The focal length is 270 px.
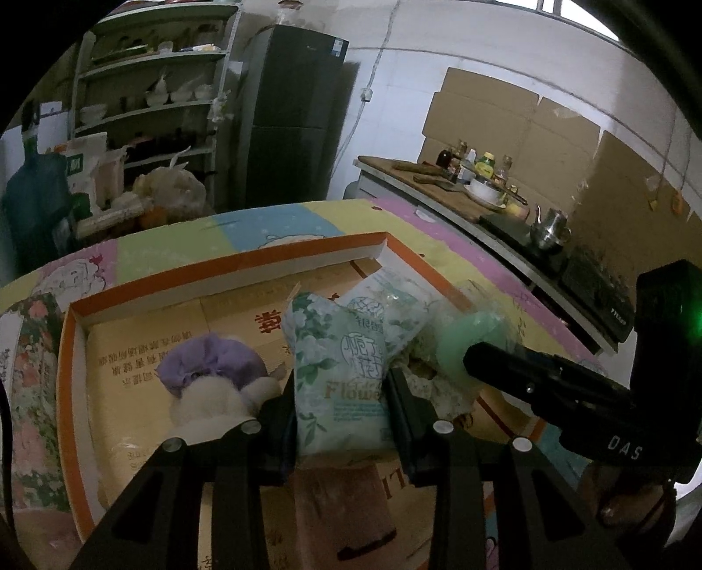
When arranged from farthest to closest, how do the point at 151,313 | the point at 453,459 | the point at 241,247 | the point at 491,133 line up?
the point at 491,133, the point at 241,247, the point at 151,313, the point at 453,459

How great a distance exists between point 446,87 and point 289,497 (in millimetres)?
1672

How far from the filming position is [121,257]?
0.202 m

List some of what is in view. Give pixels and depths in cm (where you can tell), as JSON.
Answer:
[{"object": "green floral tissue pack", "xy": [338, 360], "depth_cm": 10.0}, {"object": "brown block", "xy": [342, 496], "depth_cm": 9.7}, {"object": "shallow cardboard box", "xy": [228, 268], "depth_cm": 18.8}, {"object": "kettle", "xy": [549, 228]}]

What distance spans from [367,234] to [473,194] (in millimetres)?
884

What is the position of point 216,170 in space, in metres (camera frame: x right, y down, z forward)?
(-0.923, -0.940, 1.541)

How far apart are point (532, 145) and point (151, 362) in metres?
1.431

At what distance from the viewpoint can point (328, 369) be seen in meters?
0.095

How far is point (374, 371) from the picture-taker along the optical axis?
0.105 meters

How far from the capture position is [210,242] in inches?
9.86

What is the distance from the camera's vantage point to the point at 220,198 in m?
1.695

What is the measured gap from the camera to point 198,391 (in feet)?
0.324

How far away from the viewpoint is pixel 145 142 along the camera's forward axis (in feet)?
3.306

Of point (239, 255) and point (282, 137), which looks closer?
point (239, 255)

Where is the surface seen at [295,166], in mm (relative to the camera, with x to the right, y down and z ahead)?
(-373, -978, 1685)

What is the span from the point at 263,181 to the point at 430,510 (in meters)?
1.872

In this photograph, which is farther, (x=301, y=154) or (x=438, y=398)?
(x=301, y=154)

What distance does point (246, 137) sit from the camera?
136.5 cm
